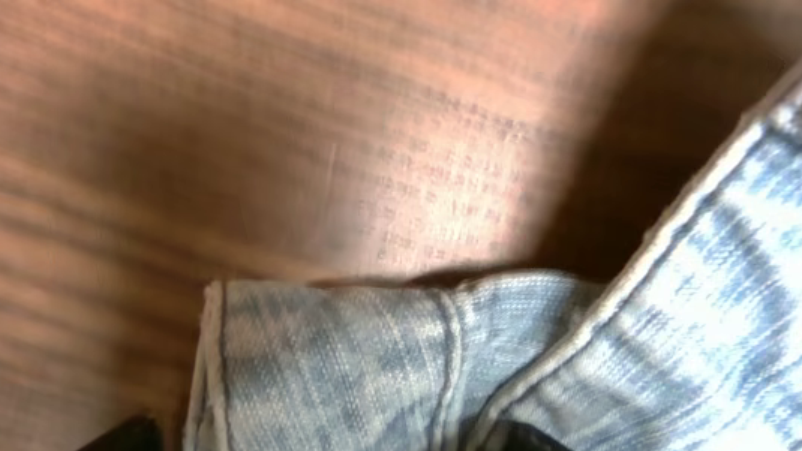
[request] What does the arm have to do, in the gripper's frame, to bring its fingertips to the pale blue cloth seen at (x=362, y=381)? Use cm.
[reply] 0.6 cm to the right; 1.4 cm up; 0.2 cm forward.
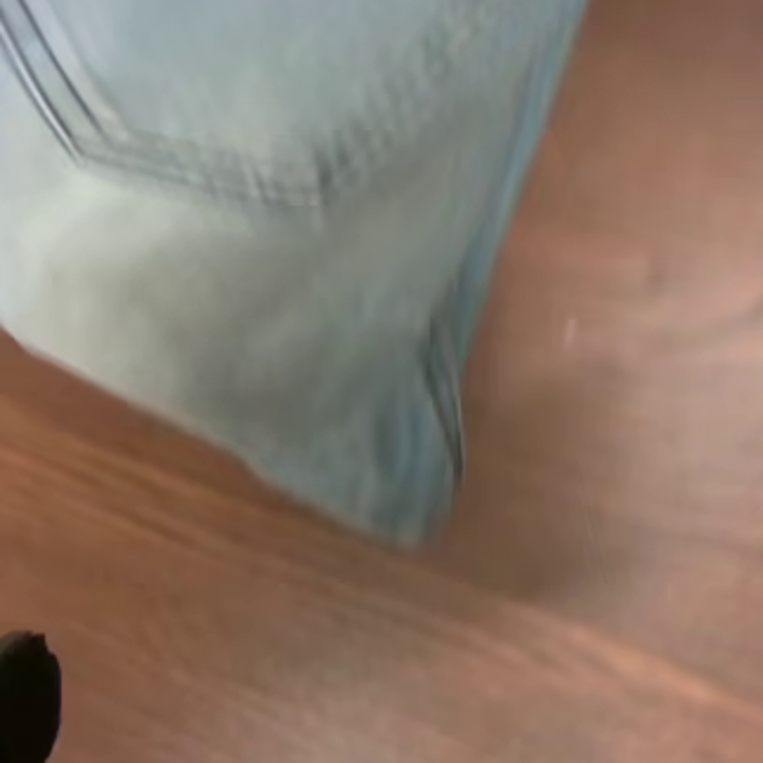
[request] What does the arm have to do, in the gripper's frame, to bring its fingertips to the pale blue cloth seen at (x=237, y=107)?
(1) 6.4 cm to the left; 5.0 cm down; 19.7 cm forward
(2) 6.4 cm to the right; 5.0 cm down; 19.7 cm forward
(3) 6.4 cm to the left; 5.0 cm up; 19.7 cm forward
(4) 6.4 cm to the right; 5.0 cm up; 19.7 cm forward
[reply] 3
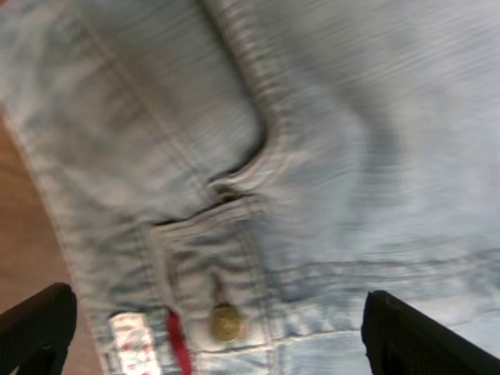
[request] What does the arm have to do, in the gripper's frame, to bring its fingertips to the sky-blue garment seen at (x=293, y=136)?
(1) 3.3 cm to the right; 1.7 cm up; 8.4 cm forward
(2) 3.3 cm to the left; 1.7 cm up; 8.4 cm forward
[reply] 1
